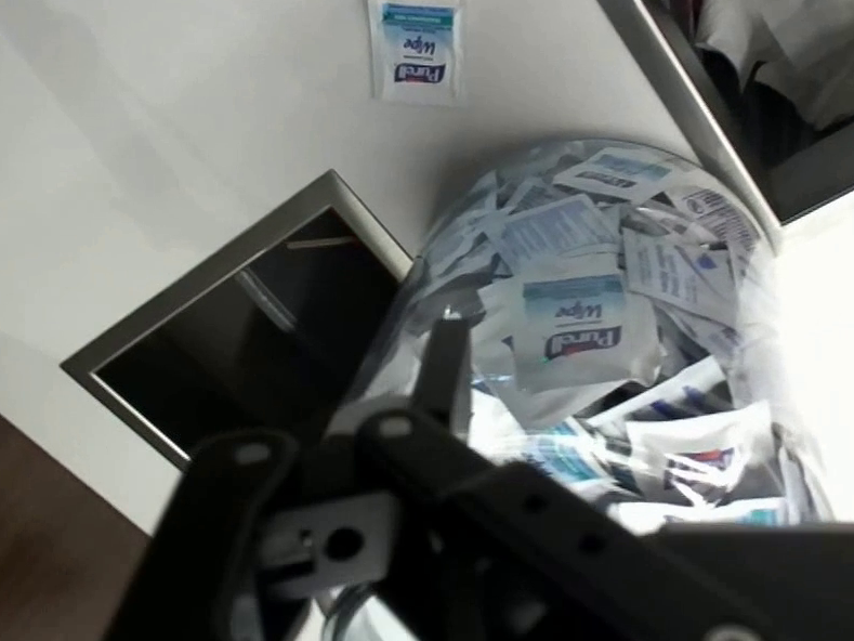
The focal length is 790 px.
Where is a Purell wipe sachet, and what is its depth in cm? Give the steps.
Pixel: (414, 21)
Endpoints: (371, 48), (462, 48)
Size in pixels = 462 - 371 = 91 px
Physical size ≈ 4.9 cm
Distance from the camera = focal length * physical size / size in pixels = 790 * 4.9 / 91 = 42.5 cm
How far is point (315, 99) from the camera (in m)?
0.445
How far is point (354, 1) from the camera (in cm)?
41.5
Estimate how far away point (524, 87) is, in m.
0.426
